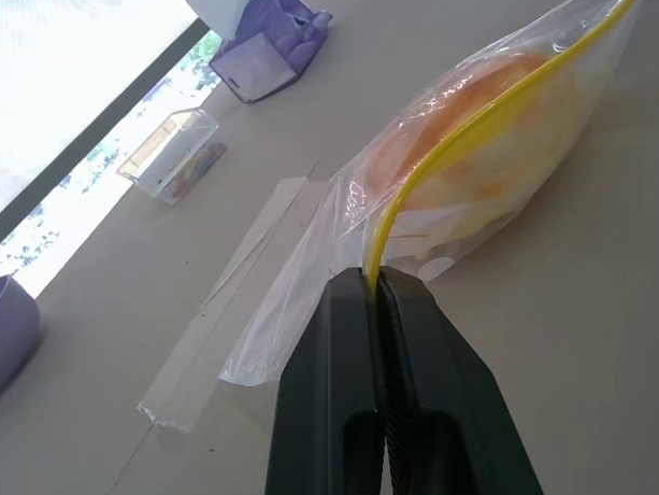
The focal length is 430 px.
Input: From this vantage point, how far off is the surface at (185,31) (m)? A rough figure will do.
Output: 0.80
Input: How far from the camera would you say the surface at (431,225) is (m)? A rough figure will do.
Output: 0.15
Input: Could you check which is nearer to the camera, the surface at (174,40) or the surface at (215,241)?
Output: surface at (215,241)
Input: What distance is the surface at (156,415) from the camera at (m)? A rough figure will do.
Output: 0.23
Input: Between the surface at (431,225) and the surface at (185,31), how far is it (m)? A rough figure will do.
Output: 0.83
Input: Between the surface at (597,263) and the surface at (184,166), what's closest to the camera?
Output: surface at (597,263)
